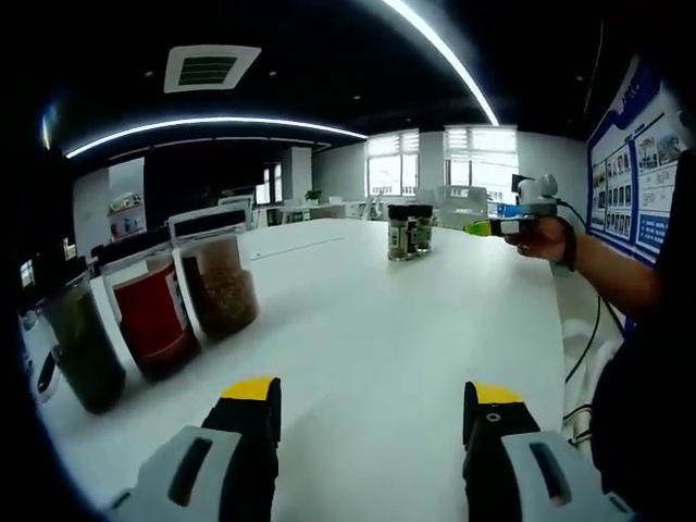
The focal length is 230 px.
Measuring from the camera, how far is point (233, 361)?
16.5 cm

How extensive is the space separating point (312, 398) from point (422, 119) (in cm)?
511.6

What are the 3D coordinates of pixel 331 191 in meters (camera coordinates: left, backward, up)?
(0.973, -6.265, 2.469)

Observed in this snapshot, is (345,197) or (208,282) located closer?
(208,282)

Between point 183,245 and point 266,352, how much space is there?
130mm

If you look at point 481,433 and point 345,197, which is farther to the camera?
point 345,197

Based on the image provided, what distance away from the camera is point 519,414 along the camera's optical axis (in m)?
0.064

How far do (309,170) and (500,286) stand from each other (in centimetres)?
686.9

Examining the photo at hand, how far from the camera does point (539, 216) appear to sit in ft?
0.982

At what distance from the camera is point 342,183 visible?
233.80 inches

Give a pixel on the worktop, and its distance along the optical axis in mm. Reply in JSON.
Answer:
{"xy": [359, 315], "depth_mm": 244}

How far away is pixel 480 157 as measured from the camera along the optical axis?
12.016ft

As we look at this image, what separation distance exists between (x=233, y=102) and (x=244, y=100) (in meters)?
0.174

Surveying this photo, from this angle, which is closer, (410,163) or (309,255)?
(309,255)

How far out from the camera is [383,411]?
0.415ft

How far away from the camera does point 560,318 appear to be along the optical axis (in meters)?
0.207

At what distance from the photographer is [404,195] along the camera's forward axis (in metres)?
5.035

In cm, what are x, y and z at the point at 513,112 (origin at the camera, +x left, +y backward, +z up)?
(-263.9, -261.9, 292.4)
